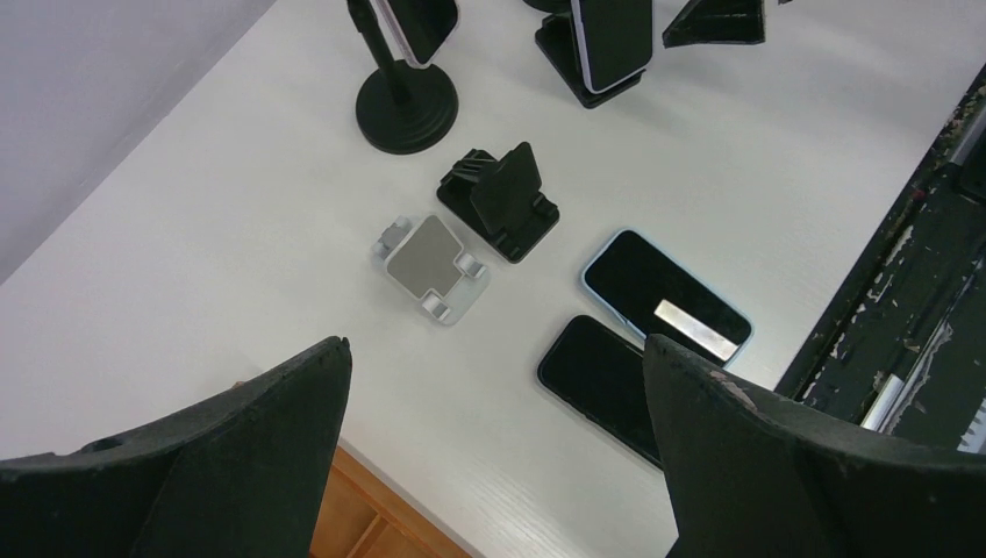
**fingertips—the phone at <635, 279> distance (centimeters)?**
33.8

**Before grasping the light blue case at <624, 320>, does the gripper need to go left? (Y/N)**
N

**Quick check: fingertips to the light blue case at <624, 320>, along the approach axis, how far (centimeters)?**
17.9

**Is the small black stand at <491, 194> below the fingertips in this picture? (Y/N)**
N

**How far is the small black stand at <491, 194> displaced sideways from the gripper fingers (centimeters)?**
left: 0.5

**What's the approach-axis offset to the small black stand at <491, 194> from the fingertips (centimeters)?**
24.1

